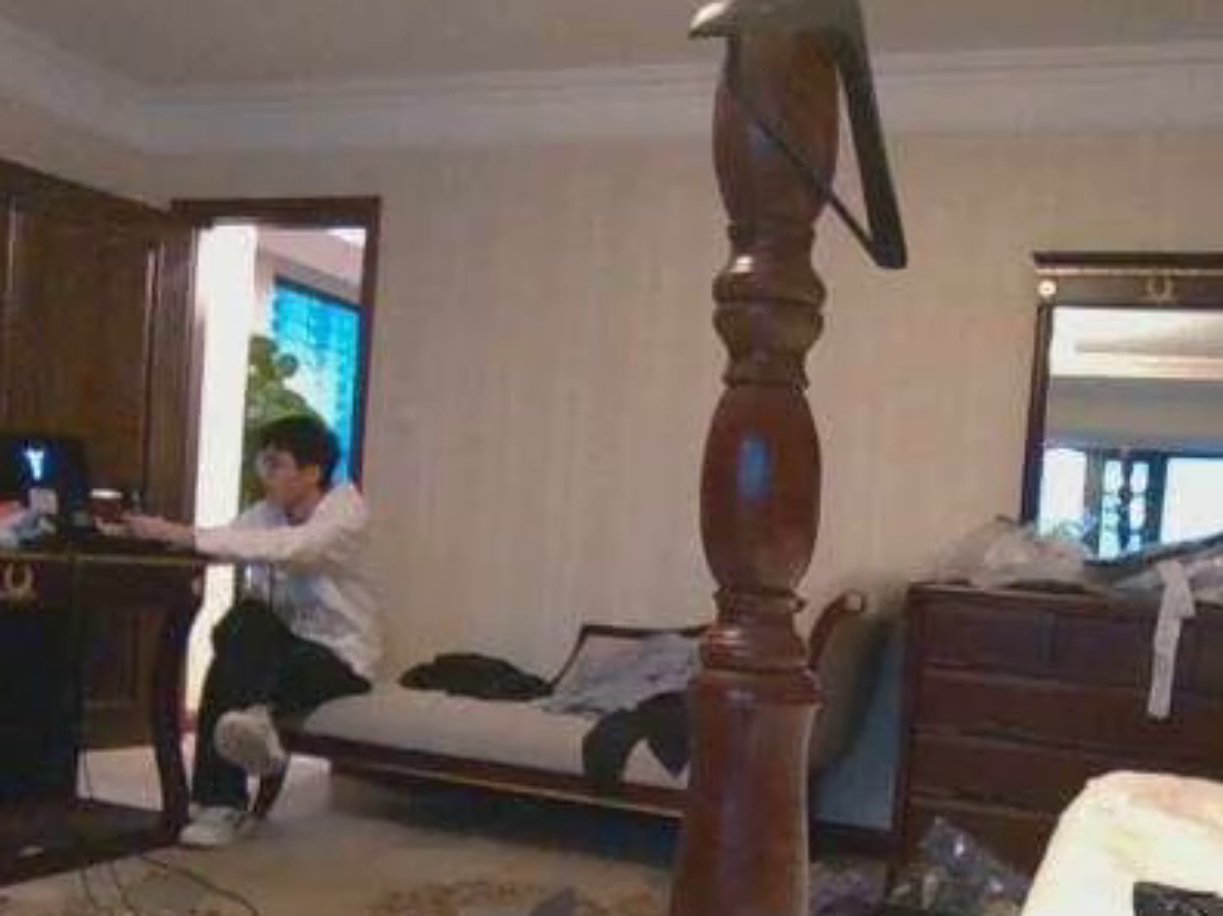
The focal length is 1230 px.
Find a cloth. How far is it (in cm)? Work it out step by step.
Pixel: (314, 580)
Endpoints: (279, 611), (366, 510)
Size in the image = sqrt((366 - 279)^2 + (611 - 510)^2) = 133 px
True size: about 39.6 cm
Distance = focal length * true size / size in the image = 1230 * 39.6 / 133 = 366.2 cm
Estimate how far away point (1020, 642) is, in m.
3.316
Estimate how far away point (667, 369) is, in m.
4.128
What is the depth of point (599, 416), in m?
4.208
